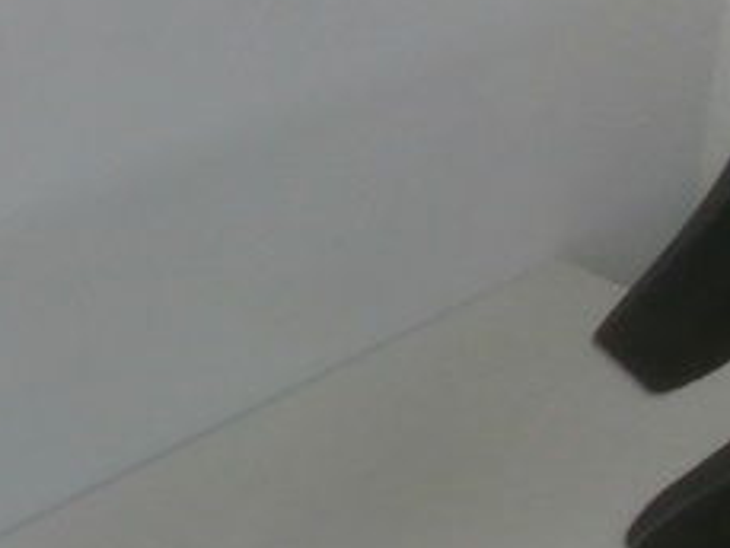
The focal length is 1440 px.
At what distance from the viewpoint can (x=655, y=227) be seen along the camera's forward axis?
1.077 meters

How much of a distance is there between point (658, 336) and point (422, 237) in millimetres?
543

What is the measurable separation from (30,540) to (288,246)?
0.714 feet

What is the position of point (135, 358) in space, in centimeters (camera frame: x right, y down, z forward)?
(-12.2, 4.5, 76.5)

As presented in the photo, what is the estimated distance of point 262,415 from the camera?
0.865m

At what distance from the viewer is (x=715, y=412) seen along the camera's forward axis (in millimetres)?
853

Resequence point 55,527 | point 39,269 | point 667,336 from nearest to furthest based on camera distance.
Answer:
point 667,336 → point 39,269 → point 55,527

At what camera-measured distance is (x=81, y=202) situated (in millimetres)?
691

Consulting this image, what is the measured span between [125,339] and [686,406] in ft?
1.080

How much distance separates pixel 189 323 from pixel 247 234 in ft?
0.190

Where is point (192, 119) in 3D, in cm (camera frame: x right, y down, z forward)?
(-8.5, -7.7, 72.1)

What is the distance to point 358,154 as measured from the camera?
2.705 ft

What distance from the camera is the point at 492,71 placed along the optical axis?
87.8 cm

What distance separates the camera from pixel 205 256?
0.772 m

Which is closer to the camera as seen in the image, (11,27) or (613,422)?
(11,27)

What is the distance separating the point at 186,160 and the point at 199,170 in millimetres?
11

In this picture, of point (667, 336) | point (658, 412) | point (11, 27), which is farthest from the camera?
point (658, 412)

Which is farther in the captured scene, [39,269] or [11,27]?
[39,269]

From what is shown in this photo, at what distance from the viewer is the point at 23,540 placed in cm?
76.1

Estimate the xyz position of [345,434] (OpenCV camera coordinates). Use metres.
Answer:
(-0.011, 0.095, 0.850)

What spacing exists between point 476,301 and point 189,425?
238 mm

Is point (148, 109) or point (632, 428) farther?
point (632, 428)

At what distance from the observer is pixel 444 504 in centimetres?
79.0
